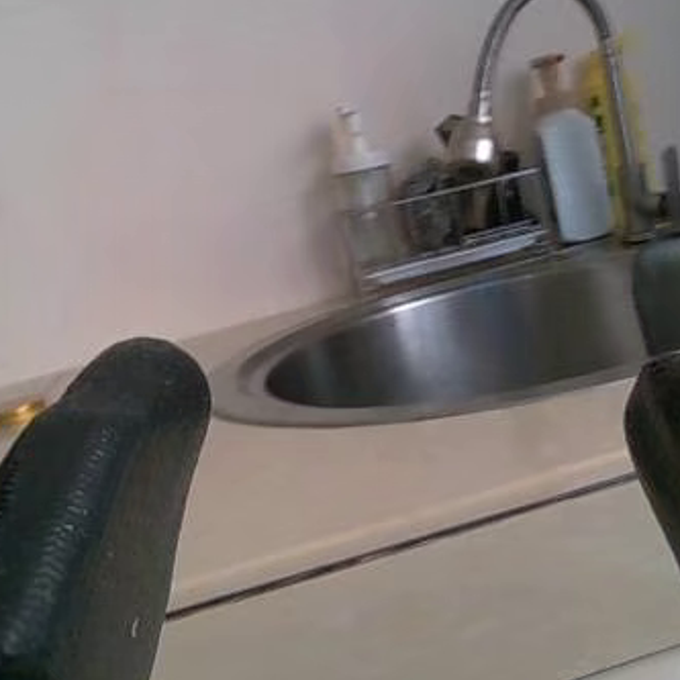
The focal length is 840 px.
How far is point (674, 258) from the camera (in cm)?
69.8
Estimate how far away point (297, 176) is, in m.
0.85
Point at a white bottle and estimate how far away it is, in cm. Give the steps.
Position in the image: (568, 131)
Opposite edges: (555, 55), (586, 240)
Apparent size = sqrt((586 - 555)^2 + (240 - 55)^2) = 188 px
Actual size: about 18.8 cm
Distance from the camera = focal length * actual size / apparent size = 840 * 18.8 / 188 = 84.0 cm
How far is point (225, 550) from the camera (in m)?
0.30
